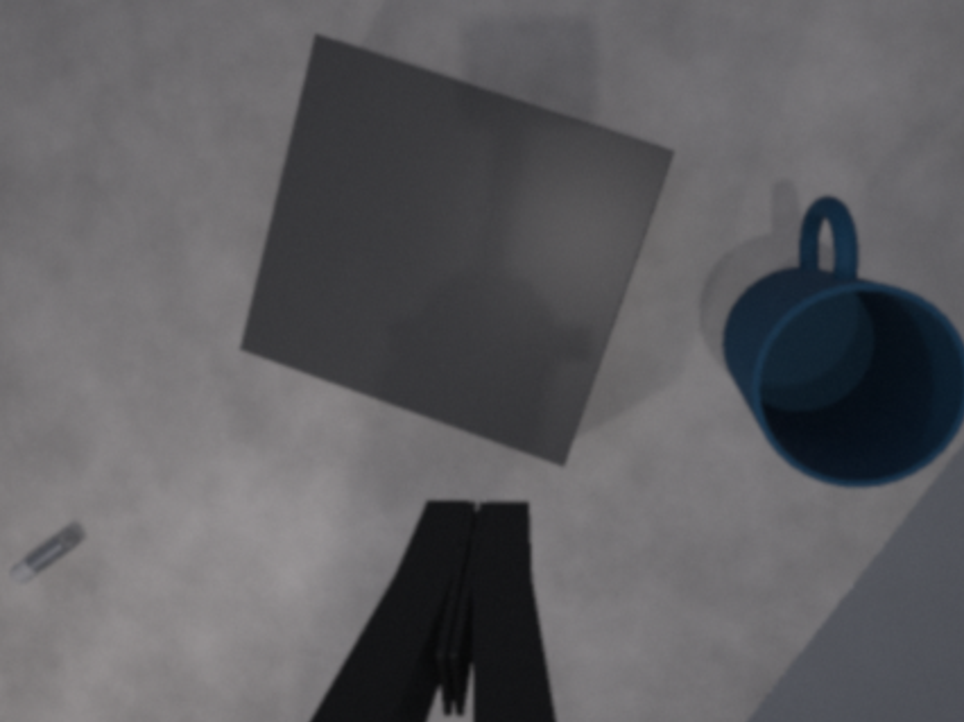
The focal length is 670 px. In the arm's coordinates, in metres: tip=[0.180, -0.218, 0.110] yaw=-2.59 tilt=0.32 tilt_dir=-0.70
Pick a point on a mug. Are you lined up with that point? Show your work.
Mug: pixel (847, 365)
Spot straight below the gripper: (574, 359)
Gap right in the image ≈ 0.153 m
Gap up in the image ≈ -0.007 m
Image right, in the arm's axes = (cos(yaw), sin(yaw)) = (cos(-2.59), sin(-2.59)) = (-0.852, -0.524)
Image up, in the arm's axes = (-sin(yaw), cos(yaw)) = (0.524, -0.852)
Move = gap right × image right + gap up × image up = 0.153 × (-0.852, -0.524) + (-0.007) × (0.524, -0.852) = (-0.134, -0.074) m
New position = tip + move = (0.180, -0.218) + (-0.134, -0.074) = (0.046, -0.292) m
Distance to move = √((-0.134)² + (-0.074)²) = 0.153 m
Lined up (within 0.02 m)? 0.153 ≥ 0.02, so no
